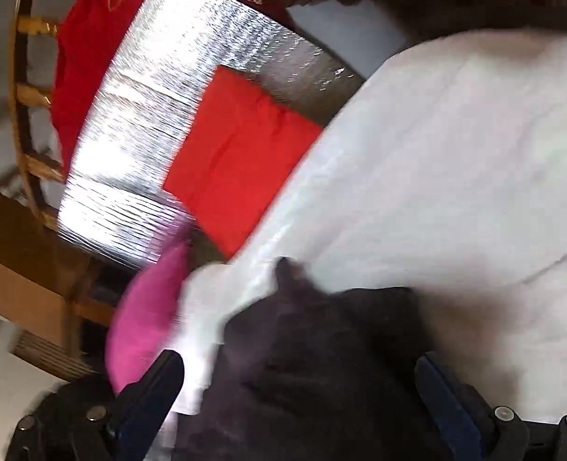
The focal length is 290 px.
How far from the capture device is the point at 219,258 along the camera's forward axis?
781mm

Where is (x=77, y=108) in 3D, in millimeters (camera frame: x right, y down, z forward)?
(-653, -411, 678)

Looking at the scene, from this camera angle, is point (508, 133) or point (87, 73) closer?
point (508, 133)

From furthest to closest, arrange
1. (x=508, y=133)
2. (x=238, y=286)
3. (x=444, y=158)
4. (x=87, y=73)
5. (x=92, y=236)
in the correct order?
1. (x=92, y=236)
2. (x=87, y=73)
3. (x=238, y=286)
4. (x=444, y=158)
5. (x=508, y=133)

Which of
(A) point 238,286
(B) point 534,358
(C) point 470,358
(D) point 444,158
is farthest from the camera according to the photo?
(A) point 238,286

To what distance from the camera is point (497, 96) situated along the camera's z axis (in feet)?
0.60

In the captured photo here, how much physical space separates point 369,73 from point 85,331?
1.35m

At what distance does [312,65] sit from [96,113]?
2.162 ft

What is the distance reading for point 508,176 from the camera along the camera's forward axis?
152mm

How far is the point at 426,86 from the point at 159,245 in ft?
3.15

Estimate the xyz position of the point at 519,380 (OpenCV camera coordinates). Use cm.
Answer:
(12.1, 7.2, 9.4)

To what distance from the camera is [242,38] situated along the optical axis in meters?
0.65

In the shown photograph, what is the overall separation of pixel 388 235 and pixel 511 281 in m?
0.12

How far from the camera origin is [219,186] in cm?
71.3

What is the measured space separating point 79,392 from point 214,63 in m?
1.09

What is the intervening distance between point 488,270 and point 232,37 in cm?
79.8

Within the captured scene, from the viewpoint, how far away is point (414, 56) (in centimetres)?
33.2

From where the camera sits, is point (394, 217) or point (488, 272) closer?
point (488, 272)

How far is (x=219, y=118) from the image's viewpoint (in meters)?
0.70

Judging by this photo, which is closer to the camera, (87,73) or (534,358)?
(534,358)

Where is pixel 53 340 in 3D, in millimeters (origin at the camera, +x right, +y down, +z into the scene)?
(-1023, 434, 888)

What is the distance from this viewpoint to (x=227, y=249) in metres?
0.71

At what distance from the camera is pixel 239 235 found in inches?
26.65
